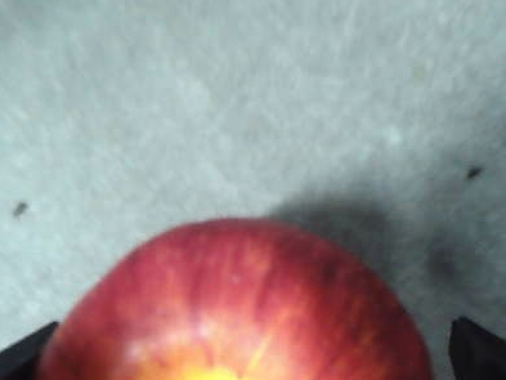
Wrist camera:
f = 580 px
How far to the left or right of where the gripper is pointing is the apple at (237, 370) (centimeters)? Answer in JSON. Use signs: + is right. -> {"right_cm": -0.4}
